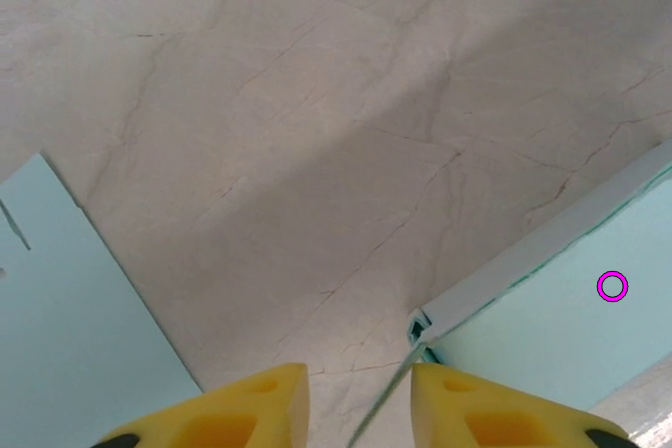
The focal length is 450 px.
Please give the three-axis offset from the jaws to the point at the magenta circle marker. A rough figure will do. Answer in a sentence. Move the gripper 6 cm to the right, 1 cm up and 2 cm forward.
